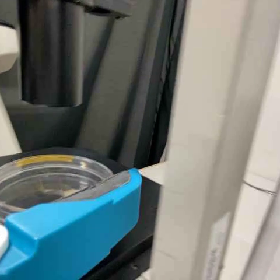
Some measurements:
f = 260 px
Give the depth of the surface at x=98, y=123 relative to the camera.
33.8 inches
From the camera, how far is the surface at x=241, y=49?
3.1 inches
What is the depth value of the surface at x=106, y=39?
30.3 inches
